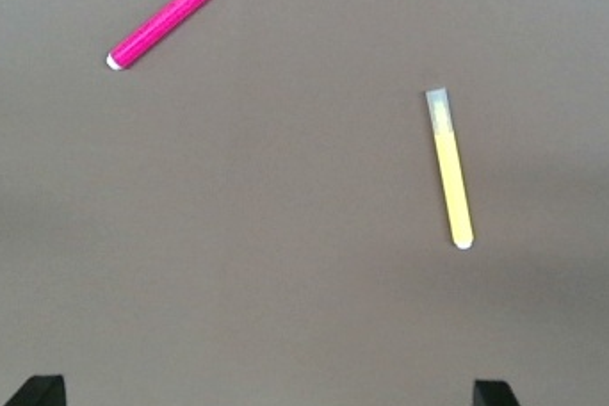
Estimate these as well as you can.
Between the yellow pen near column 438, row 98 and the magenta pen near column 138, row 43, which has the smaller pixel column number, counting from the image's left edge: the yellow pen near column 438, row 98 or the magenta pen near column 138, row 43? The magenta pen
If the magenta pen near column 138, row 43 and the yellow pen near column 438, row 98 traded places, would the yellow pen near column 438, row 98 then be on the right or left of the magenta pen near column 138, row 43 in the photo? Left
